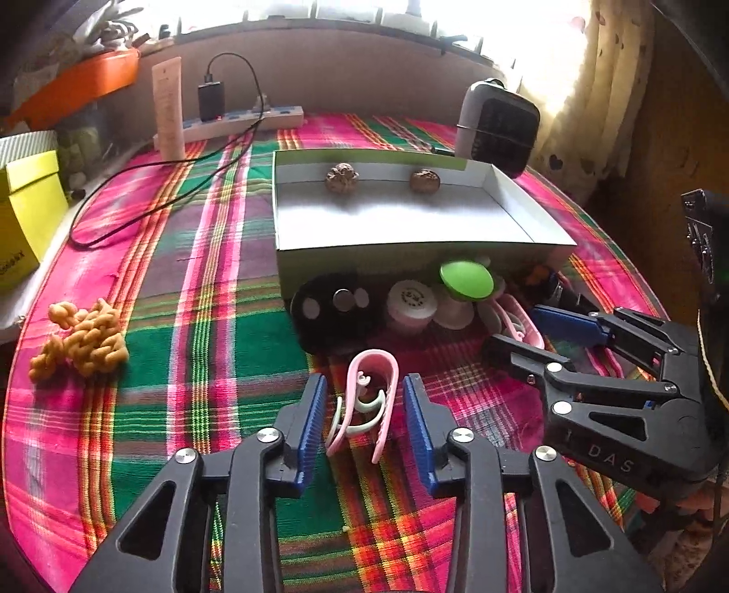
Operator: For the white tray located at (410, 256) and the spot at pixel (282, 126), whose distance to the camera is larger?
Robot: the spot at pixel (282, 126)
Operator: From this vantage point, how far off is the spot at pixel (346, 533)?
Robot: 8.7 centimeters
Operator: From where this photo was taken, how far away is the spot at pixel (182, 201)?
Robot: 21.0 centimeters
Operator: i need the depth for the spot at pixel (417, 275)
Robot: 16.4 centimeters
